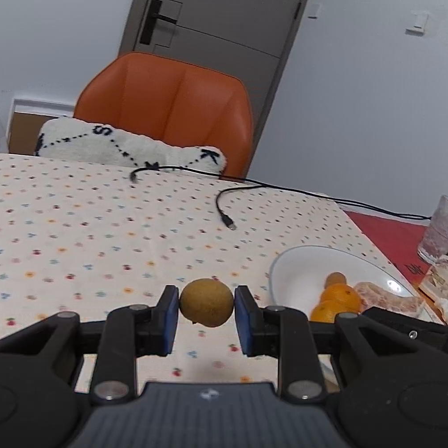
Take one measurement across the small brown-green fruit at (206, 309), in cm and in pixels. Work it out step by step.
Actual size ≈ 2.3 cm
Endpoints: (206, 278), (206, 326)
Size in the image = 326 − 278 = 48 px
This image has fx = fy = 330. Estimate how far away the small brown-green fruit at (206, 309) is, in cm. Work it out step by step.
Distance from the camera = focal length × actual size ÷ size in the image = 330 × 2.3 ÷ 48 = 15.8 cm
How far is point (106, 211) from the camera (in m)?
0.376
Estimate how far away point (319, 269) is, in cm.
35.2
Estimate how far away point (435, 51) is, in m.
0.813
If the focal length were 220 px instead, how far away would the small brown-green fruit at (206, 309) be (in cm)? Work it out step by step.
Distance from the camera = focal length × actual size ÷ size in the image = 220 × 2.3 ÷ 48 = 10.5 cm
